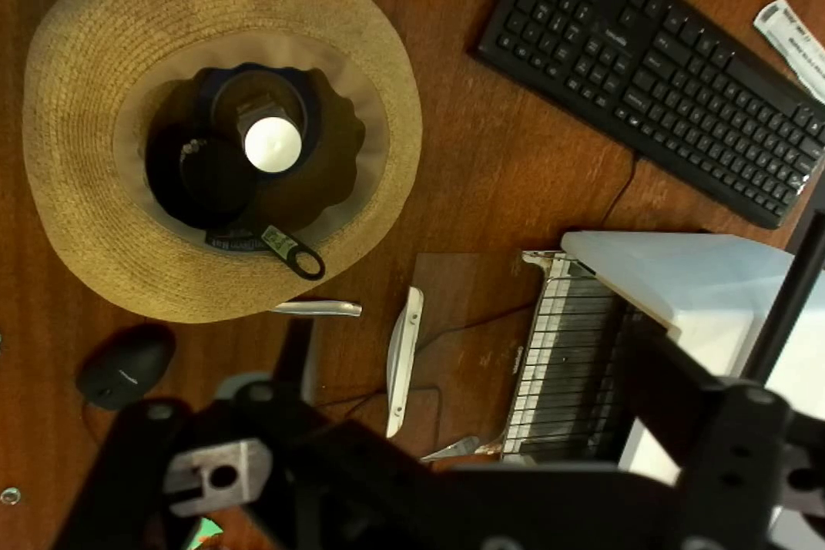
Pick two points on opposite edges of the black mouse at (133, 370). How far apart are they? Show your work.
Actual size ≈ 6.7 cm
Endpoints: (105, 342), (151, 388)
Apparent size = √((151 - 105)² + (388 - 342)²) = 65 px
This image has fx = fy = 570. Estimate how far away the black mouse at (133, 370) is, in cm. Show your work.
Distance = focal length × actual size / apparent size = 570 × 6.7 / 65 = 58.8 cm
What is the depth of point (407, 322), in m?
0.609
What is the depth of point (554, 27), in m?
0.524
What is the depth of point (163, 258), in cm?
43.1
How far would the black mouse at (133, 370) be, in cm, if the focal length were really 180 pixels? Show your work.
Distance = focal length × actual size / apparent size = 180 × 6.7 / 65 = 18.6 cm
